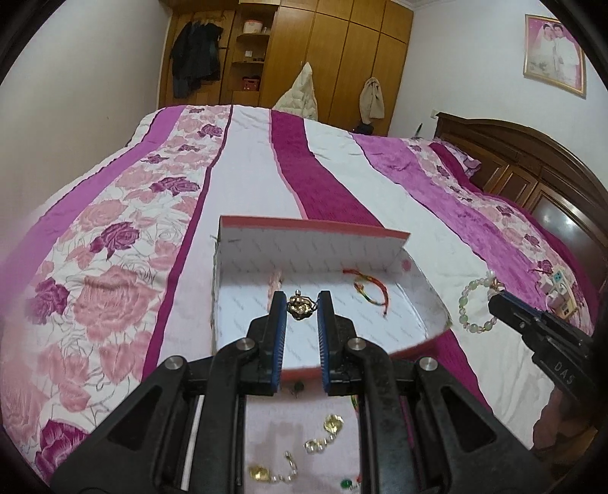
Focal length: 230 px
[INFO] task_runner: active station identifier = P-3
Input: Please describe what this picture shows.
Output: The picture shows a bedroom in which dark robotic grippers work above a bed with a floral and striped cover, on which an open box and several pieces of jewellery are placed.
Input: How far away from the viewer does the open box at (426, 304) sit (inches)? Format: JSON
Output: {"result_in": 11.5}
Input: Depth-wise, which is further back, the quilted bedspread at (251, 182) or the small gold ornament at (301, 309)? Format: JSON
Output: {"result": "quilted bedspread"}
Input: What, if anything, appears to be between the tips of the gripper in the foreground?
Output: A small gold-coloured ornament appears to be between the gripper's tips.
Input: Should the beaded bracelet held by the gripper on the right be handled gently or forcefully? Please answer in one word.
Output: Gently.
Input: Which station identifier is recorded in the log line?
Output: Station P-3.
